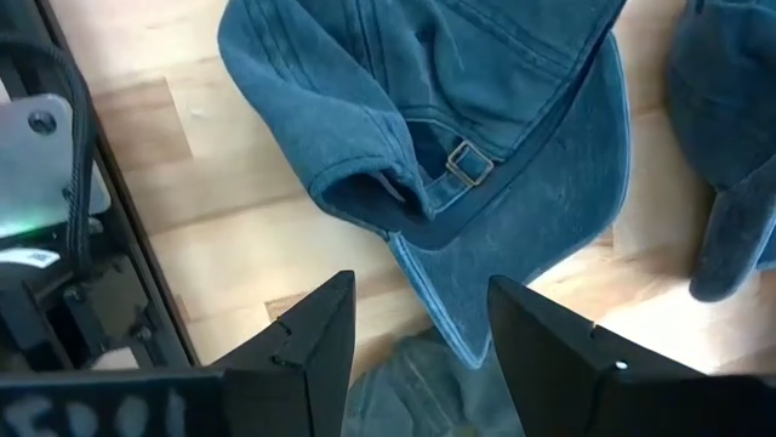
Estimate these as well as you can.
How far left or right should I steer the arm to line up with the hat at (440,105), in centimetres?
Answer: 1.5 to the right
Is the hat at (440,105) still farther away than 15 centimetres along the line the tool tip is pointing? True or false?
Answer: False.
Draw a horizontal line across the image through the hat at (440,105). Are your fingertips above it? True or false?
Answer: False.
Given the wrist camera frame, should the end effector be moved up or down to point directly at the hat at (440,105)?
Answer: up
